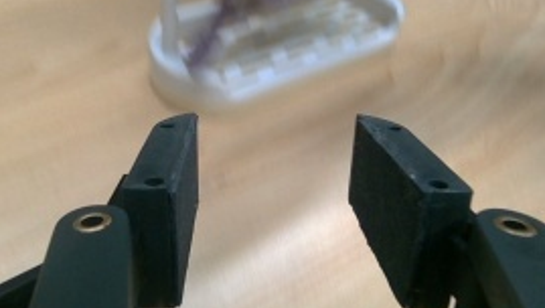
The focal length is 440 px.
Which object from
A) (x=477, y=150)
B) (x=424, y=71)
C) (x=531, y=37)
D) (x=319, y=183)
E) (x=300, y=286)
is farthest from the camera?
(x=531, y=37)

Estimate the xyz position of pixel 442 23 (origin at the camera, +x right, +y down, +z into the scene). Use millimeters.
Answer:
(120, -94, 319)

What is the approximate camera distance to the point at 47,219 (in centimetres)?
16.6

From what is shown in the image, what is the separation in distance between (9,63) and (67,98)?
0.045 meters

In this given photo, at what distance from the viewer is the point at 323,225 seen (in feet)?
0.614

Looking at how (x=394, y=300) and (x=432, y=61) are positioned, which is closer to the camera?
(x=394, y=300)

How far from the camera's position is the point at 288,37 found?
252 mm

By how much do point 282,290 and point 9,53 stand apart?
7.55 inches

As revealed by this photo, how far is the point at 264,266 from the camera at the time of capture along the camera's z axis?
17.0 cm

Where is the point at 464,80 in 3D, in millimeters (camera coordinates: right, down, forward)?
(116, -45, 275)

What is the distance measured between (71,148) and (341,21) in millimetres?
176

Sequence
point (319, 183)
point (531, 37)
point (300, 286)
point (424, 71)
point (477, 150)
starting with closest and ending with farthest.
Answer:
point (300, 286)
point (319, 183)
point (477, 150)
point (424, 71)
point (531, 37)

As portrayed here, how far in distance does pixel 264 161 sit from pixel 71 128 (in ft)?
0.299

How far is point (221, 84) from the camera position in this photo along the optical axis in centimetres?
21.1

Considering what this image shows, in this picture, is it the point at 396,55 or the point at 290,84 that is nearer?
the point at 290,84

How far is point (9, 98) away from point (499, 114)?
262mm

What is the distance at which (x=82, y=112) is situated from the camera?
8.08 inches

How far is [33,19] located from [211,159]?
15.3cm

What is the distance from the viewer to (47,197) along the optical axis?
17.2 cm

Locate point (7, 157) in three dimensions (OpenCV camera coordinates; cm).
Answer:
(-11.5, 0.1, 18.1)

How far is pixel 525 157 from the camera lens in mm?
236

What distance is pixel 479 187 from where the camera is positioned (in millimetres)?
217

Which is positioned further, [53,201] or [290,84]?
[290,84]
